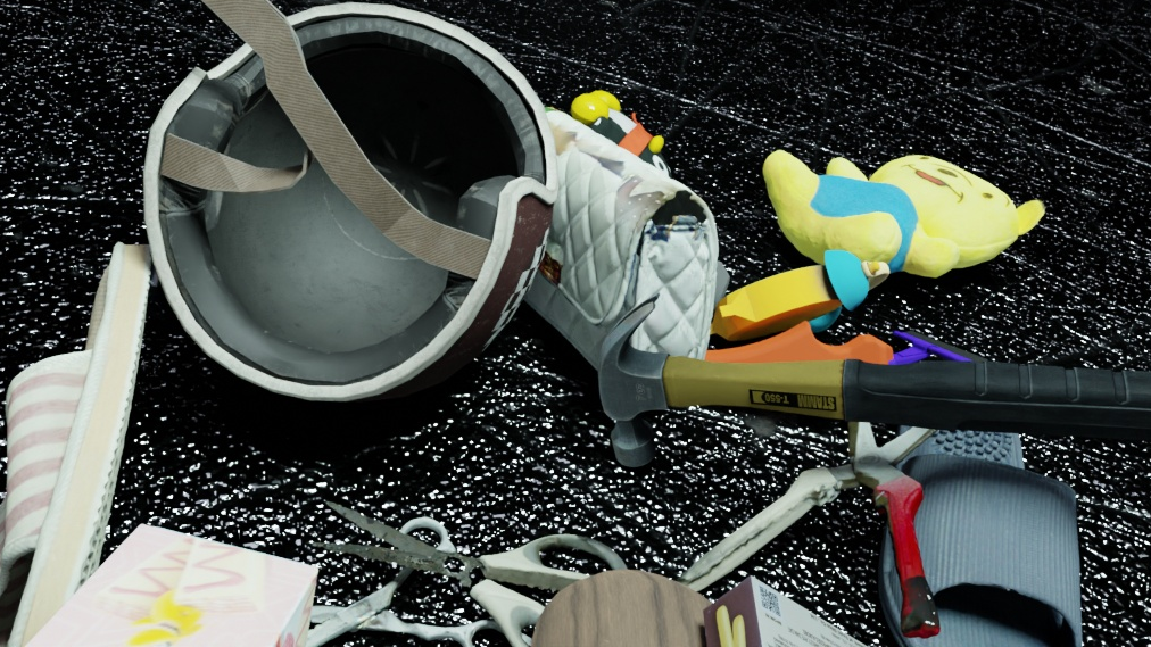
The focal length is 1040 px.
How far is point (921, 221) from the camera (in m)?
0.83
